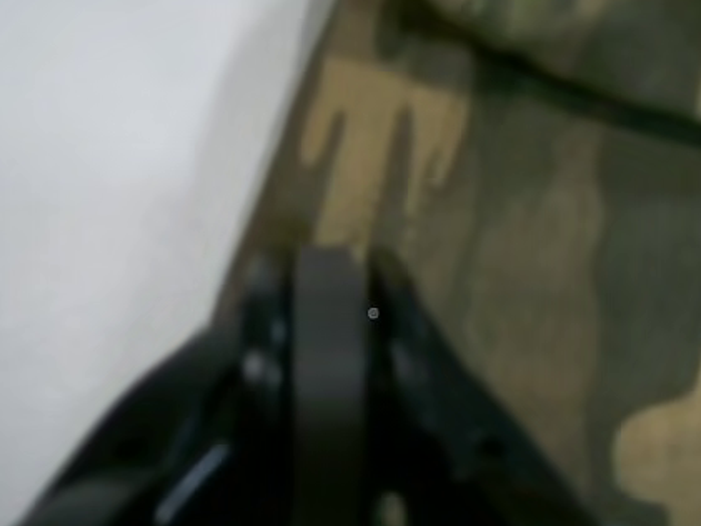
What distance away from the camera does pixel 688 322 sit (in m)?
0.144

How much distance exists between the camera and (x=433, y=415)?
0.293 feet

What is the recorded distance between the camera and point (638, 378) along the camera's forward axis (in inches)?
5.49

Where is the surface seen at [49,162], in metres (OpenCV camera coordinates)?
(-0.047, -0.015, 0.143)

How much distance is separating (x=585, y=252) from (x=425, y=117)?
35mm

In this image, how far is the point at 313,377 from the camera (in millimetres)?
99

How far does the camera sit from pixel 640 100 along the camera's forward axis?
0.160m

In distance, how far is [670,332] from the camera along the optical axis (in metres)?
0.143

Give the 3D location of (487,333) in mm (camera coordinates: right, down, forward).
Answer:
(21, 11, 140)

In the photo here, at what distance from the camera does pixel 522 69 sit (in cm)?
16.4

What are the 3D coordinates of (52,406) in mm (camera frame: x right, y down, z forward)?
(-43, 21, 129)

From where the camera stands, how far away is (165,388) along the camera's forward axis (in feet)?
0.299

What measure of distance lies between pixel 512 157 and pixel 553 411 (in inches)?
1.77

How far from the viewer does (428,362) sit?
0.098 metres
